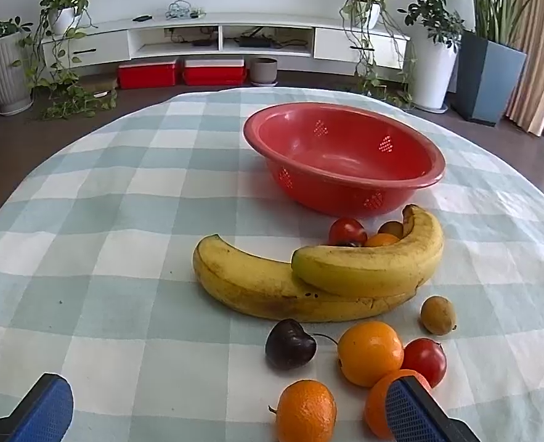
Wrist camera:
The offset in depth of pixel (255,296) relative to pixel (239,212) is -10.9 cm.
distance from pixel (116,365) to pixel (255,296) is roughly 9.9 cm
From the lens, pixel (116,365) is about 21.1 cm away.
